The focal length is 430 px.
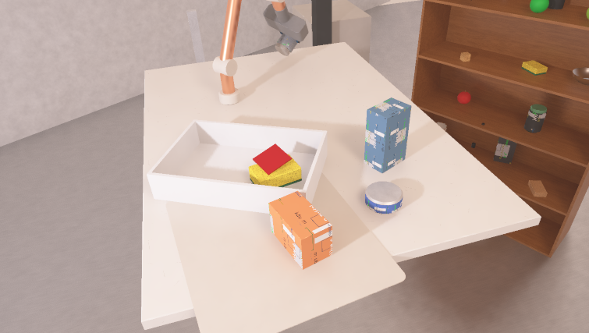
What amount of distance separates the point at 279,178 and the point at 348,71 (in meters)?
0.742

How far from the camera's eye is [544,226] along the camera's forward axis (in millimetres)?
2192

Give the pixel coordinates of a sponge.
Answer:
(278,176)

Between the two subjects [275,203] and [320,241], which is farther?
[275,203]

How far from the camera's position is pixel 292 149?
3.852 feet

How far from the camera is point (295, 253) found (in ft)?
2.778

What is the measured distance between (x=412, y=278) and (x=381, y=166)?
109.2cm

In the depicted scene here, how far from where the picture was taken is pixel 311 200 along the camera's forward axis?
0.999m

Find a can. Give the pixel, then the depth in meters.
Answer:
[384,197], 0.957 meters

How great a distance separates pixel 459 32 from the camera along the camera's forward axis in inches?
84.22

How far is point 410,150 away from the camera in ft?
3.821

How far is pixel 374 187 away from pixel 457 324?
111.3 cm

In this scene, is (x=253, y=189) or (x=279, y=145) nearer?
(x=253, y=189)

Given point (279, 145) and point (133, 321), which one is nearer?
point (279, 145)

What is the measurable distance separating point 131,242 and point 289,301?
5.626ft

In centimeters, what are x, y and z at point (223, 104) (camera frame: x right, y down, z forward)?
(-23.7, -20.9, 143.8)

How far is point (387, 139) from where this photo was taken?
1034 millimetres

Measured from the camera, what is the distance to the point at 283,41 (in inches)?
62.58

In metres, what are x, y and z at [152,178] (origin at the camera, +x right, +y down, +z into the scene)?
(-0.331, 0.027, 1.007)

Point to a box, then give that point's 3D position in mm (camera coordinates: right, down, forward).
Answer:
(301, 229), at (14, 120, 816)
